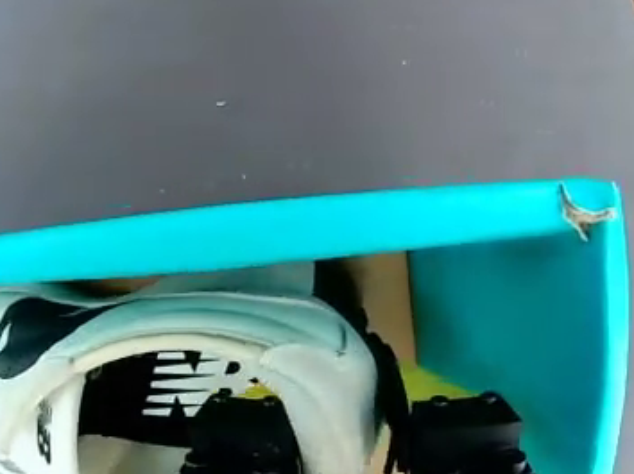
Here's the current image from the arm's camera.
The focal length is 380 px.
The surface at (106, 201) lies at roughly 187 mm from the camera.
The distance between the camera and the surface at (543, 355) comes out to 69 mm.
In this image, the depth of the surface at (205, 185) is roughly 187 mm.
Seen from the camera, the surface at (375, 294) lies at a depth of 185 mm.
